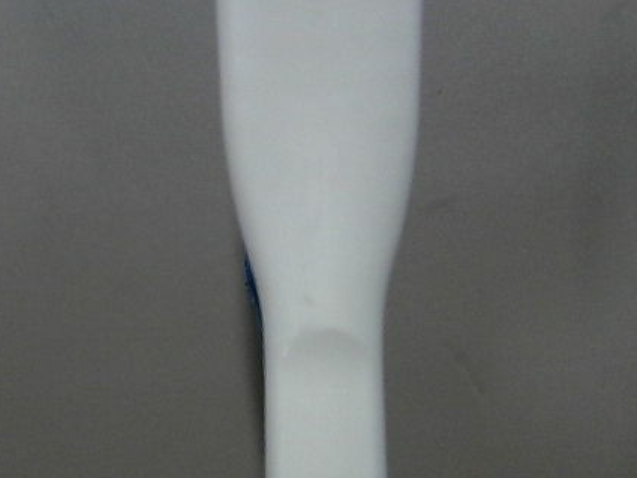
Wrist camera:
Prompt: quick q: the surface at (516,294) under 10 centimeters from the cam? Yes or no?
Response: no

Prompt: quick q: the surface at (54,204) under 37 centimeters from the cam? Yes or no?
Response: yes

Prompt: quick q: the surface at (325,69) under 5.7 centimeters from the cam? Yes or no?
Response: no

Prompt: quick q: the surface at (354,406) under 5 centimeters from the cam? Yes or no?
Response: no

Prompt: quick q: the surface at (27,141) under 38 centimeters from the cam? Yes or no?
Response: yes

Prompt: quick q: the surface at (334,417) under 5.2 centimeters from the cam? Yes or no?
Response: no

